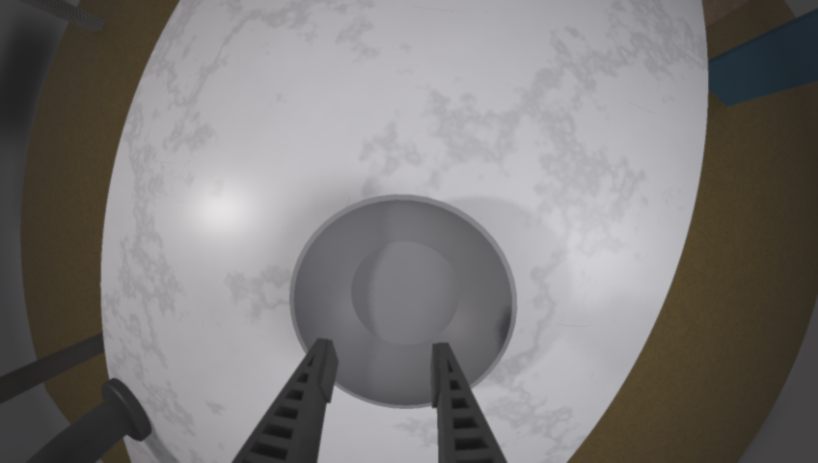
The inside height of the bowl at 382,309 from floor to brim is 1.3 inches.
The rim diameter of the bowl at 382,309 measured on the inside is 4.6 inches.
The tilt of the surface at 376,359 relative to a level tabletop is 45°.
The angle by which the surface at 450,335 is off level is 40°.
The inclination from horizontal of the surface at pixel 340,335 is 47°.
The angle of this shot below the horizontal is 84°.
